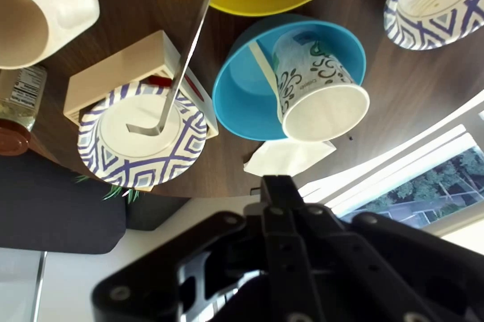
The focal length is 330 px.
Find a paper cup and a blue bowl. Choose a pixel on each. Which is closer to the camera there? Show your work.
Paper cup: at (313, 81), depth ≈ 31.6 cm
Blue bowl: at (241, 103), depth ≈ 44.0 cm
Comparison: 31.6 < 44.0
Closer to the camera: paper cup
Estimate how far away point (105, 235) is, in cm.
152.0
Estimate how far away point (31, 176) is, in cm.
131.9
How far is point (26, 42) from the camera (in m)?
0.263
